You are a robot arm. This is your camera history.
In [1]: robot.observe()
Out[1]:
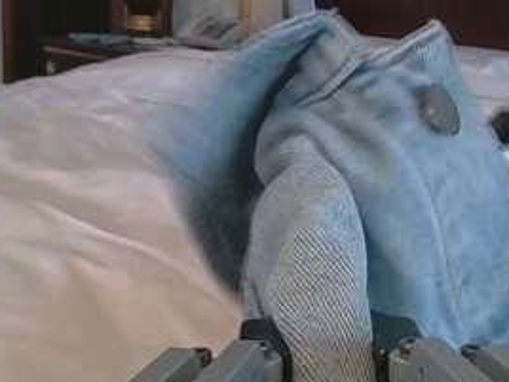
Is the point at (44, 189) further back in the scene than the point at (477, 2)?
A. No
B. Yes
A
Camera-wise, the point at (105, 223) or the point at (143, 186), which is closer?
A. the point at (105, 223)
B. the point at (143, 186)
A
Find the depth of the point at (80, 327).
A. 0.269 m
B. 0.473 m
B
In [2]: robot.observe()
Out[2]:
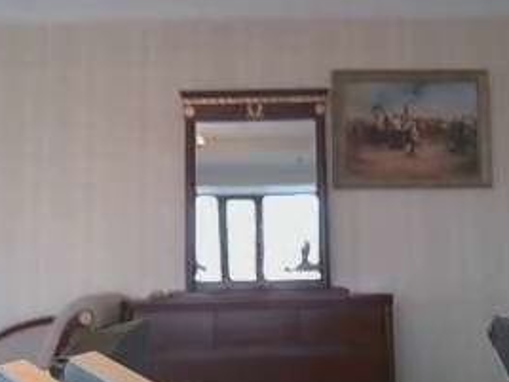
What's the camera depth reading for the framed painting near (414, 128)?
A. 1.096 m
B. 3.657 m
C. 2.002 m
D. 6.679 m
B
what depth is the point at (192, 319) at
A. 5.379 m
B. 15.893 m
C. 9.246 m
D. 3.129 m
D
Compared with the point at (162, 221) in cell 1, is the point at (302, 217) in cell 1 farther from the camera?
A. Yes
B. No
B
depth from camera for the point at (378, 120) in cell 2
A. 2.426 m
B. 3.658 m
B
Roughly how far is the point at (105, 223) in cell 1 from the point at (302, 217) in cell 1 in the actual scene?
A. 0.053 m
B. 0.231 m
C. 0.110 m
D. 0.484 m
D
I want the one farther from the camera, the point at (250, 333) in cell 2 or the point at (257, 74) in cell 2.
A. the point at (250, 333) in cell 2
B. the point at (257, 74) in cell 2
B
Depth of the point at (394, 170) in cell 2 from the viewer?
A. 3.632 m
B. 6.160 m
A
